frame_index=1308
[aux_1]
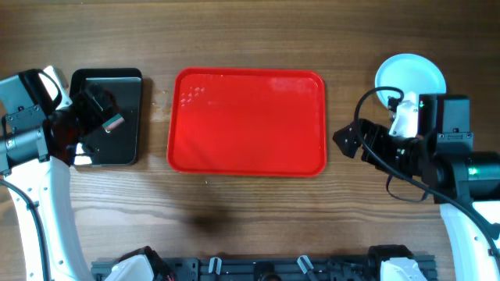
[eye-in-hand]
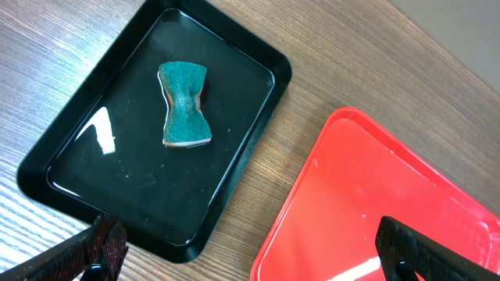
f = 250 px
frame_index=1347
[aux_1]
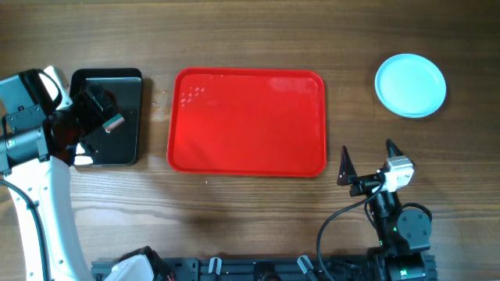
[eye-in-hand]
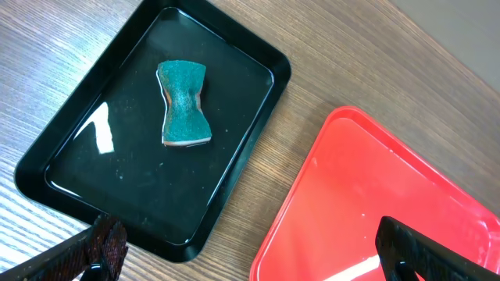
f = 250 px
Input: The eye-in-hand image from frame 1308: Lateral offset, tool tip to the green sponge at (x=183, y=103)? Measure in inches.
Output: left: 2.9 inches
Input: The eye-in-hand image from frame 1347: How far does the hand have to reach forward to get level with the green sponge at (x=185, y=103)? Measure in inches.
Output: 7.8 inches
